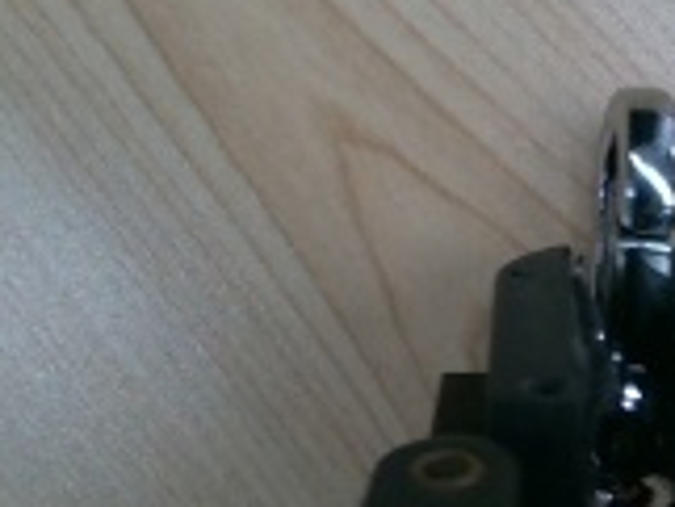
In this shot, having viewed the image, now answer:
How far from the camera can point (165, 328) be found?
0.12 metres

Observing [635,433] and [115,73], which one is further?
[115,73]

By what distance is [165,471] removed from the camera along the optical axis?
0.12 m

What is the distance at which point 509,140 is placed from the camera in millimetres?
111

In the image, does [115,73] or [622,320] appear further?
[115,73]

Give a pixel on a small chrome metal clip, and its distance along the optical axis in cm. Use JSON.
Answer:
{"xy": [635, 169], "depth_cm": 8.0}

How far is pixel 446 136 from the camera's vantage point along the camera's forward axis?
113 millimetres

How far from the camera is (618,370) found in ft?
0.28

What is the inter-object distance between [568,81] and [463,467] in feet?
0.19

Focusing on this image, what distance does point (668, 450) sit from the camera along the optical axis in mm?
81

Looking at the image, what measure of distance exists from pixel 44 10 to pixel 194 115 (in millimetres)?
24

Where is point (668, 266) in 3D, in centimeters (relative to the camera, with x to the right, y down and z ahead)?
(3.1, 0.1, 8.2)

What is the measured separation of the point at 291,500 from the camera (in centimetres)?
11.6

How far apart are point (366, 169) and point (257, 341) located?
2.5 cm

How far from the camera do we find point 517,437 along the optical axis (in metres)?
0.07

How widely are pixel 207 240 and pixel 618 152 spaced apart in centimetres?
5.7

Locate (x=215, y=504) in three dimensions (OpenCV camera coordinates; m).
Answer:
(-0.014, 0.031, 0.118)
